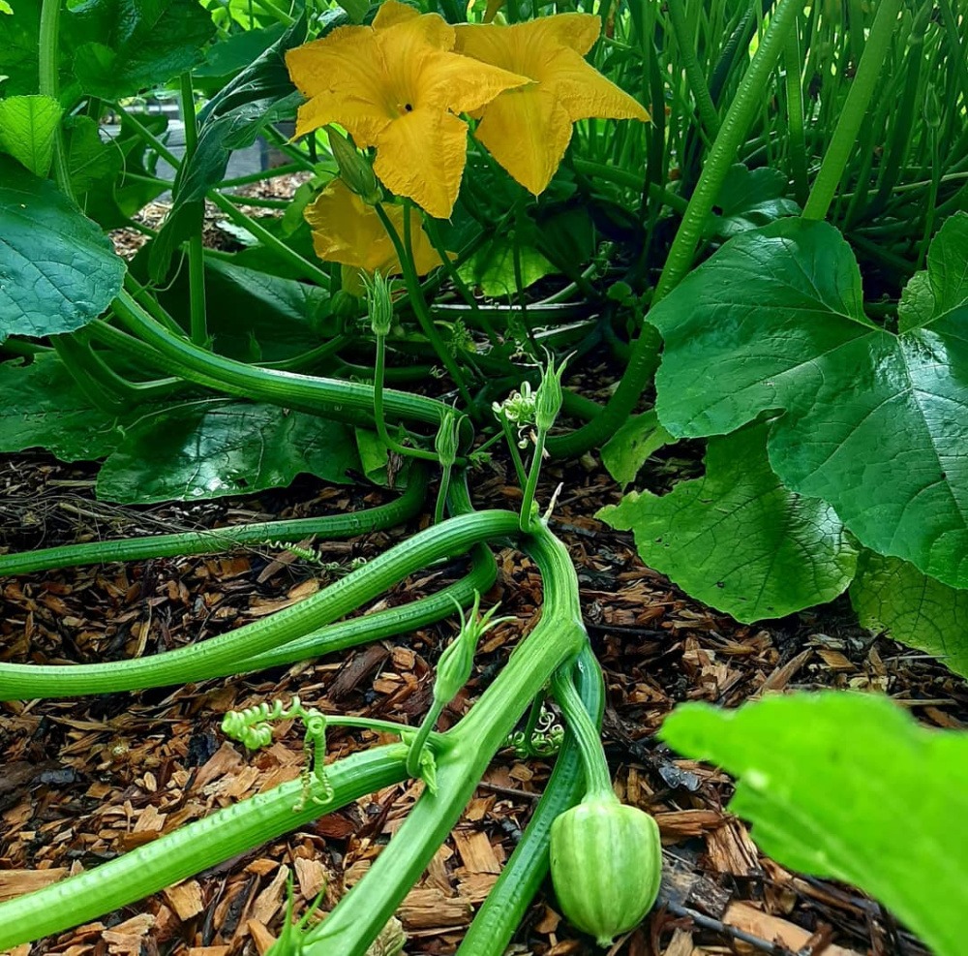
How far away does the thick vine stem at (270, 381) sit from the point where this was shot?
95.5cm

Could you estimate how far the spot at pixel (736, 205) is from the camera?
107.4cm

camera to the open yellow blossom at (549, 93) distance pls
88.5cm

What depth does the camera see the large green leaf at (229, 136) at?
92.6cm

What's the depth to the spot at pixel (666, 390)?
87.6cm

